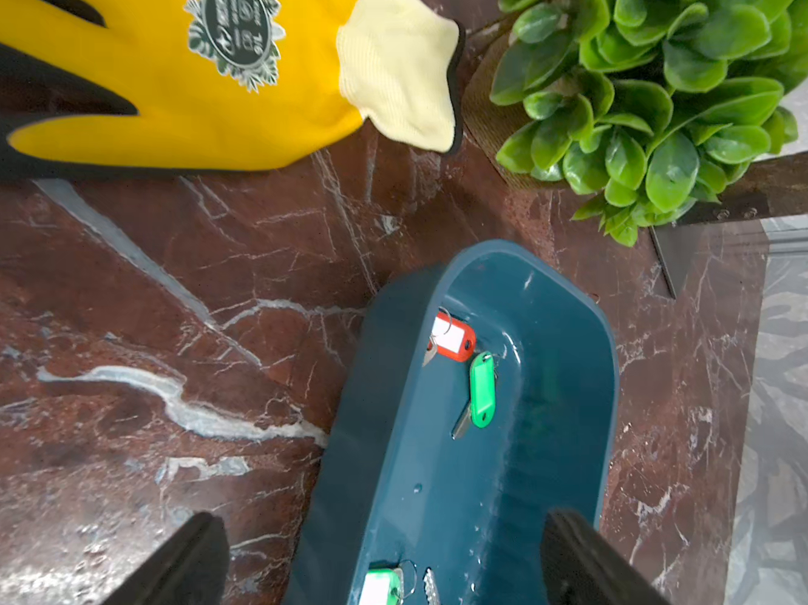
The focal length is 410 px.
### To widen the gripper's gap from the green-tagged key at column 484, row 360, is a move to the left or to the right needed?
left

### which direction does the glove at column 241, row 53 need to be dragged to reach the green-tagged key at column 484, row 360, right or left?
right

### Along the gripper's pointing axis, does a displacement of 300 mm leave the fingertips short of the plane level with the glove at column 241, row 53? Answer yes or no.
No.

### The green-tagged key at column 484, row 360 is the goal; which way does the glove at column 241, row 53 move relative to the camera: farther or closer?
farther

### With the glove at column 241, row 53 as the fixed target, is the green-tagged key at column 484, row 360 moved down or up in the image?
up

